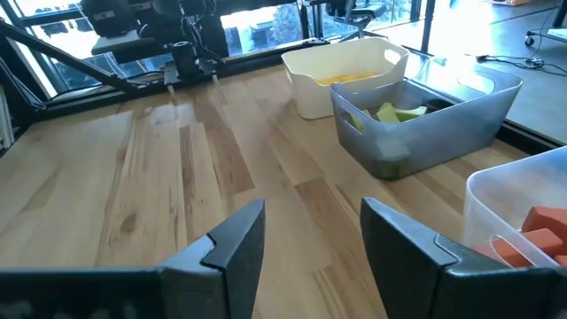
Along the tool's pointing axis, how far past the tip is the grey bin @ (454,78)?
33.5 cm
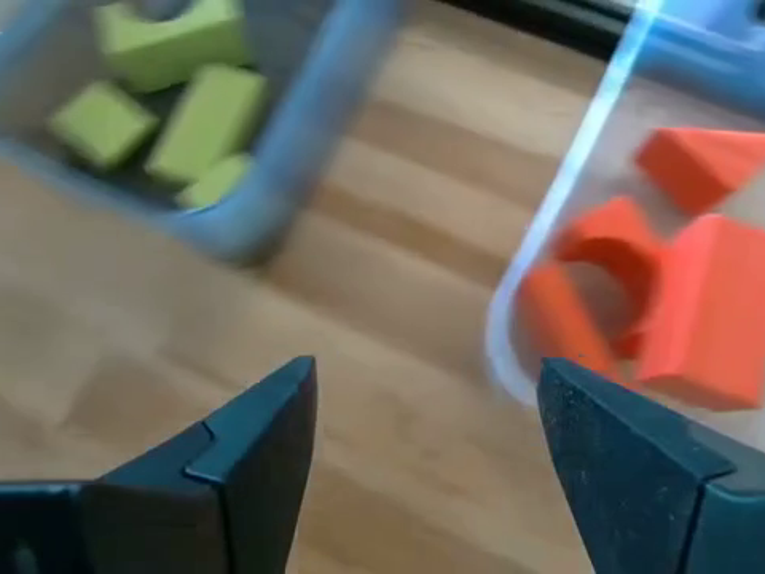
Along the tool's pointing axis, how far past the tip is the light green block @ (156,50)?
16.5 cm
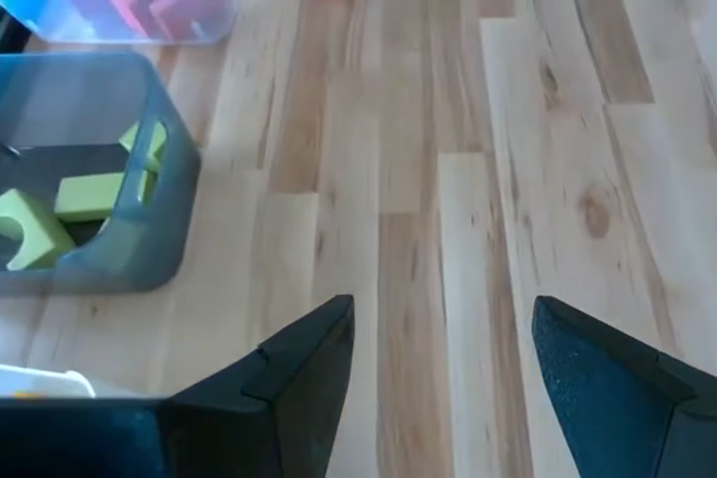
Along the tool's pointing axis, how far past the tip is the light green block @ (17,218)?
16.6 cm
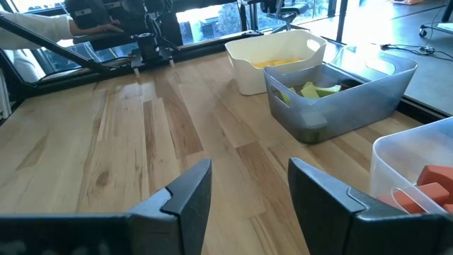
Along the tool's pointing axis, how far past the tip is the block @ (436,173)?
10.3 cm
